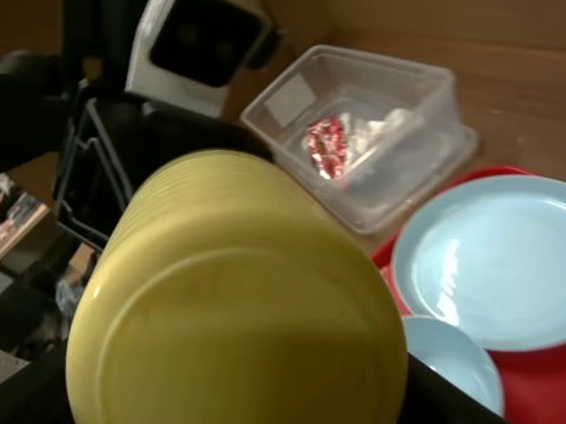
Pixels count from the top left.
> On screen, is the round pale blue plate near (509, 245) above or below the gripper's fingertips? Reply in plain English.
In the picture, the round pale blue plate near (509, 245) is above the gripper's fingertips.
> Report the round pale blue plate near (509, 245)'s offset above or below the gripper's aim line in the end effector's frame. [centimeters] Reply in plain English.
For the arm to point straight at the round pale blue plate near (509, 245), its up/down shift in the gripper frame is 12.1 cm down.
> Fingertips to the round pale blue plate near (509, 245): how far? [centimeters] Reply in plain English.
The distance separating the round pale blue plate near (509, 245) from the fingertips is 39.0 cm.
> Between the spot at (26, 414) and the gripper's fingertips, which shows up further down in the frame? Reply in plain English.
In the frame, the spot at (26, 414) appears further down.
